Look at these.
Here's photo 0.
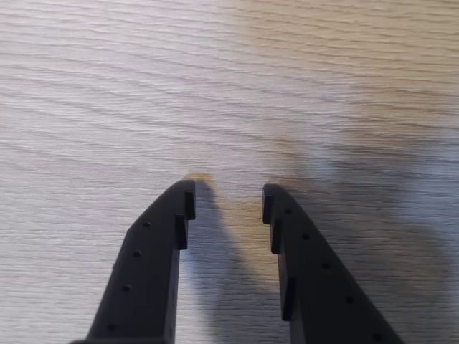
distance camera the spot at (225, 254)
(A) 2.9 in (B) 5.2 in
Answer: (B)
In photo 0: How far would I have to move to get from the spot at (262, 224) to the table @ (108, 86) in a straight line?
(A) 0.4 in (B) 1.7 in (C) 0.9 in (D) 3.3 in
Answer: (D)
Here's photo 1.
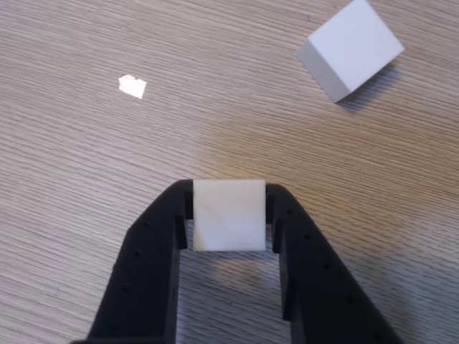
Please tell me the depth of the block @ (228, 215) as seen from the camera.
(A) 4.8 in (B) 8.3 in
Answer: (A)
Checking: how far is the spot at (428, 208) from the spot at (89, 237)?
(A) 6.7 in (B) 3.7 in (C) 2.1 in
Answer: (A)
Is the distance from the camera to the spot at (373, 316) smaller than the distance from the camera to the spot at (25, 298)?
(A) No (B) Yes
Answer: (B)
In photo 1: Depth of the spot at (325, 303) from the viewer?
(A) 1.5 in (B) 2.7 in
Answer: (B)
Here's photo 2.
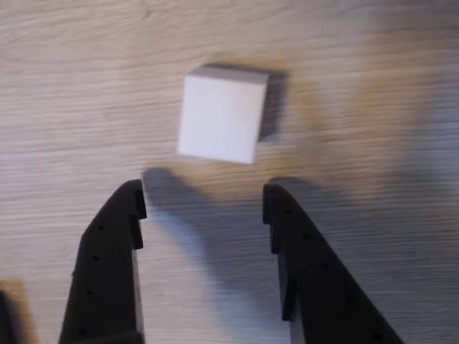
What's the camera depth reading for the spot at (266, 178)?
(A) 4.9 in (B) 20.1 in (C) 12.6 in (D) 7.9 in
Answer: (A)
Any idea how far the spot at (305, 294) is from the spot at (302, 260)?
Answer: 0.5 in
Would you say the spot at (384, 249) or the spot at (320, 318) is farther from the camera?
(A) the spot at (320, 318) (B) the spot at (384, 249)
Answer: (B)
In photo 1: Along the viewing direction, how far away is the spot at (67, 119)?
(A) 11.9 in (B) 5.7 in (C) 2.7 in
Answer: (B)
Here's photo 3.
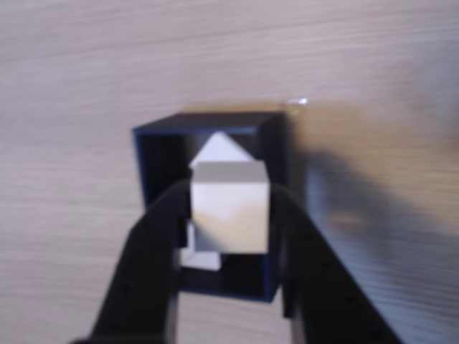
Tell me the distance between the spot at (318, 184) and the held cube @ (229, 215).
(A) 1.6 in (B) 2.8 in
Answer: (B)
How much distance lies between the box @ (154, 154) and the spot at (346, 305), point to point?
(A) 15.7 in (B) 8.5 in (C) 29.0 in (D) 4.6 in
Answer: (D)
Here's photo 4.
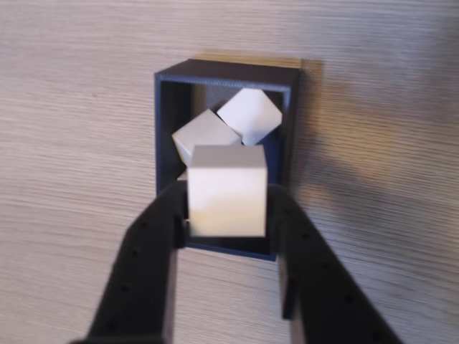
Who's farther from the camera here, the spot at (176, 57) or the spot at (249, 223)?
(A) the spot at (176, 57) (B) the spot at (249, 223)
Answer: (A)
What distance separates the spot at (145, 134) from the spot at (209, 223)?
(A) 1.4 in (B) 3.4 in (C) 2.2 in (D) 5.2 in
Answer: (B)
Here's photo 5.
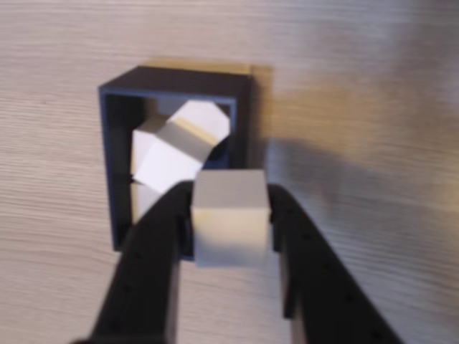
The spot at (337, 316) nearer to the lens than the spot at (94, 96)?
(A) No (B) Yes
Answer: (B)
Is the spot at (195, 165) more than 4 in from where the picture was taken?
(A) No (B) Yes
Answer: (B)
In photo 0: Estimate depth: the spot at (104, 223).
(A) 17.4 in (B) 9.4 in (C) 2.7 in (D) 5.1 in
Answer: (D)
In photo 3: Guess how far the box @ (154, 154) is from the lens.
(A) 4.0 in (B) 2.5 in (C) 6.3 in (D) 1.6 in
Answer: (C)
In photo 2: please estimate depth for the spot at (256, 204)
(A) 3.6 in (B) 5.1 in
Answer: (B)
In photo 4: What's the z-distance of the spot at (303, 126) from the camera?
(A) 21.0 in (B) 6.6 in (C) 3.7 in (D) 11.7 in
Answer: (B)
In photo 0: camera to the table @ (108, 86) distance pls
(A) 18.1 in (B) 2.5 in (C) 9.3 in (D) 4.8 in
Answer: (D)
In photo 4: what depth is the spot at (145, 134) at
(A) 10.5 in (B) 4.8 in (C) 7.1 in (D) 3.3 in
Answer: (C)
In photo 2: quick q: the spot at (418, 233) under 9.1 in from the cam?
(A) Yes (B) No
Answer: (A)
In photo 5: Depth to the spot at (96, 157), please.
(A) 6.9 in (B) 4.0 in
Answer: (A)
